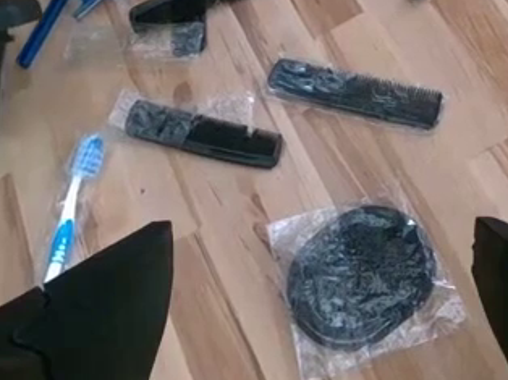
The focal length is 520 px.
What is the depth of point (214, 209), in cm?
37.2
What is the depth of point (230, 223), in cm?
36.5
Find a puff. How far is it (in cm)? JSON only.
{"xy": [361, 269], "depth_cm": 32.5}
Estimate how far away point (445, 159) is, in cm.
34.5
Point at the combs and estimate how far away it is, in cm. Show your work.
Pixel: (356, 92)
Edge pixels: (269, 75), (440, 113)
Apparent size = sqrt((440 - 269)^2 + (113 - 75)^2) = 175 px
Real size ≈ 12.6 cm
Distance = focal length * real size / apparent size = 520 * 12.6 / 175 = 37.4 cm
